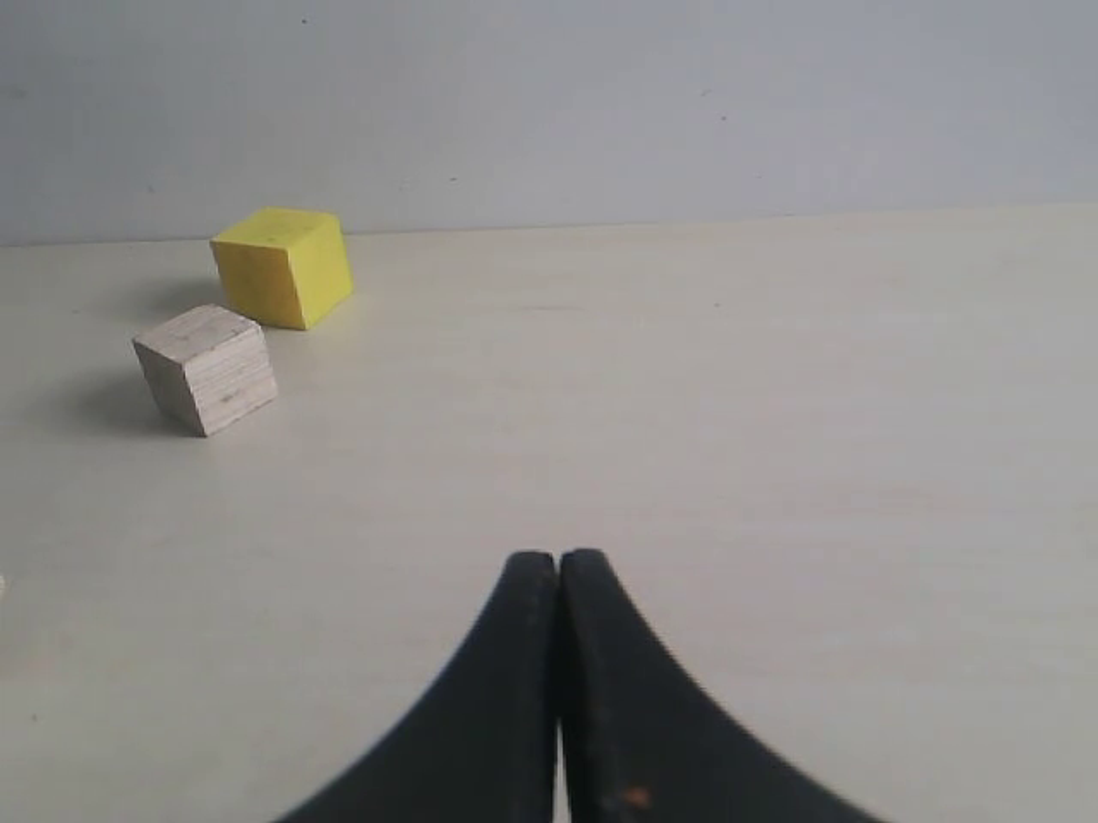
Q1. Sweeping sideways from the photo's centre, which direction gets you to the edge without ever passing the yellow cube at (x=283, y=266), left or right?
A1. right

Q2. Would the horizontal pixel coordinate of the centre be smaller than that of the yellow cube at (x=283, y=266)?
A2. no

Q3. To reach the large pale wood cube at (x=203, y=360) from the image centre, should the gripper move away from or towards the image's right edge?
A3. away from

